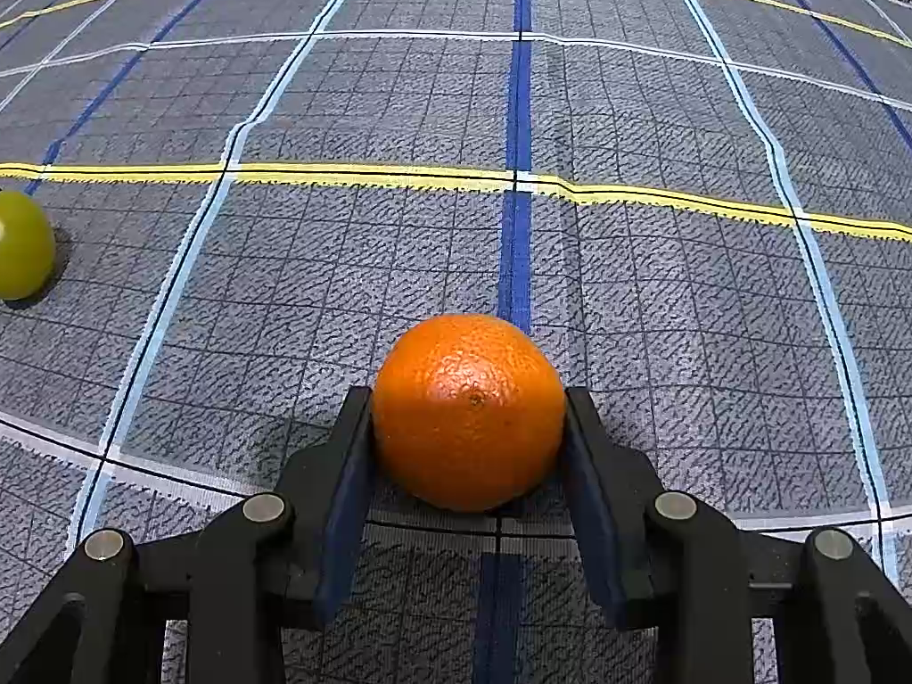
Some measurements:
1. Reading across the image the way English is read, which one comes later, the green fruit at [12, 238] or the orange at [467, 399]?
The orange.
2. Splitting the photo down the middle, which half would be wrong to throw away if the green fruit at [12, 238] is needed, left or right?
Left.
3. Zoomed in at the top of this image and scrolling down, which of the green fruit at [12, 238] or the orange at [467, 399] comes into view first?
The green fruit.
